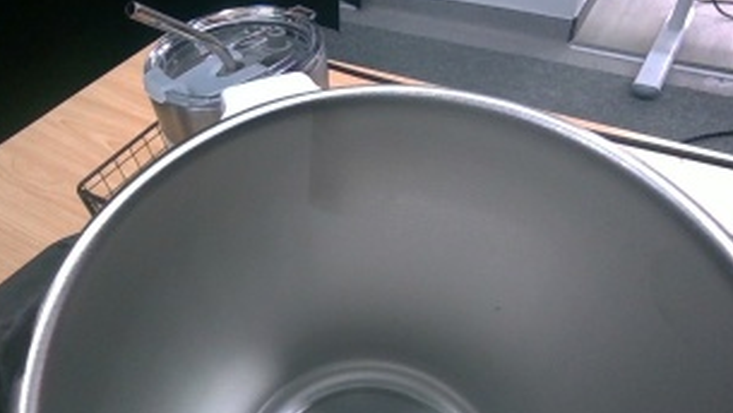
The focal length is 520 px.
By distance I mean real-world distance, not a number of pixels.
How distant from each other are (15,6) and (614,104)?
5.011 feet

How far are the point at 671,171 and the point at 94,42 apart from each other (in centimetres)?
127.8

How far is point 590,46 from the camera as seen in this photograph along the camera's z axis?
1768mm

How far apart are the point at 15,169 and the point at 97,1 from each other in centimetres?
95.6

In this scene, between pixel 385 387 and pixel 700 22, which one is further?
pixel 700 22

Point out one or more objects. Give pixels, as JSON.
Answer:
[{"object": "open steel cup", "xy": [414, 327]}]

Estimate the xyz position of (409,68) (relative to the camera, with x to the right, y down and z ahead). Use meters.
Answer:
(0.137, -0.450, 1.734)

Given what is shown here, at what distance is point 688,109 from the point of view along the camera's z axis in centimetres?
151.6

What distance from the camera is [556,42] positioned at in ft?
5.89

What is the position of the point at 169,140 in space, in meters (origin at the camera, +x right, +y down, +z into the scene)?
(-0.093, -0.031, 0.241)

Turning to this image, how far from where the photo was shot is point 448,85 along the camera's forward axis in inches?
65.24

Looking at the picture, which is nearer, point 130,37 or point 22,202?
point 22,202

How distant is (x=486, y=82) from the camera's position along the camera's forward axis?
165.9 centimetres

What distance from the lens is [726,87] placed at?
157.4 centimetres

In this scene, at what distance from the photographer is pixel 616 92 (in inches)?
62.63

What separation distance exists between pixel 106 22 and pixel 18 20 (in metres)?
0.24

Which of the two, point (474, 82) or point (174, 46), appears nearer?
point (174, 46)

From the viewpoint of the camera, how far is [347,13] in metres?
2.04
